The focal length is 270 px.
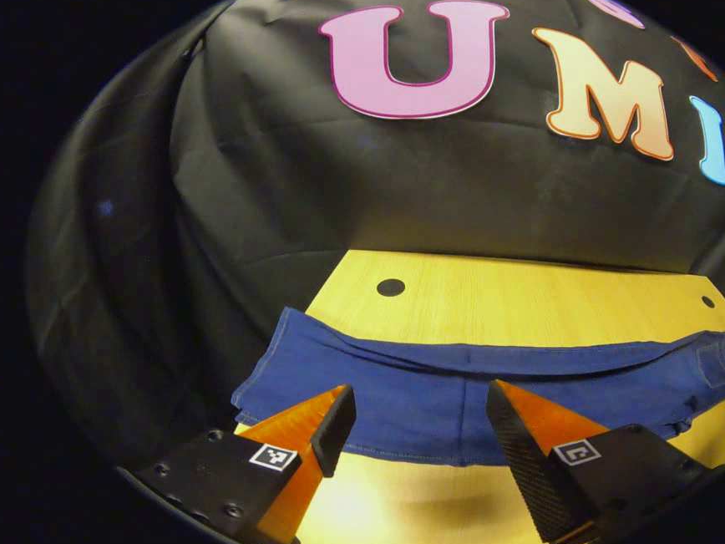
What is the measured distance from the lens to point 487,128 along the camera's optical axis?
34.5 cm

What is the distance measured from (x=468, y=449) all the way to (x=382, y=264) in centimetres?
45.2

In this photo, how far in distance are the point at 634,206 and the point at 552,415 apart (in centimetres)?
55.9

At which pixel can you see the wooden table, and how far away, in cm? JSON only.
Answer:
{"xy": [509, 297], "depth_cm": 43.2}

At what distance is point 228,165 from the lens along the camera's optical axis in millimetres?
534

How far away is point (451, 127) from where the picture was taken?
36.7 cm

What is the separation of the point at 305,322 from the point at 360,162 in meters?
0.340

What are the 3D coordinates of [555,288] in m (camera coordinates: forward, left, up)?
(0.425, -0.377, -0.035)

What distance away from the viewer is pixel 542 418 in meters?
0.079

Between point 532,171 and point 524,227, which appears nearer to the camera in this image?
point 532,171

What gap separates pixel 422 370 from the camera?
1.087 ft

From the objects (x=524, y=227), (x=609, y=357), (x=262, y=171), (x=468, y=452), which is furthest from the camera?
(x=262, y=171)

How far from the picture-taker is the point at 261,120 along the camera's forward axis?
0.451m

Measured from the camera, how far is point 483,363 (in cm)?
30.8

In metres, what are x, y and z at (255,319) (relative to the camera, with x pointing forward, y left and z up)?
(0.778, 0.340, -0.161)

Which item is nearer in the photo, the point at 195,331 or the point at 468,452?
the point at 468,452

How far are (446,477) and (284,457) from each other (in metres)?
0.234

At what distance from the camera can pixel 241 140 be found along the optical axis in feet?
1.611
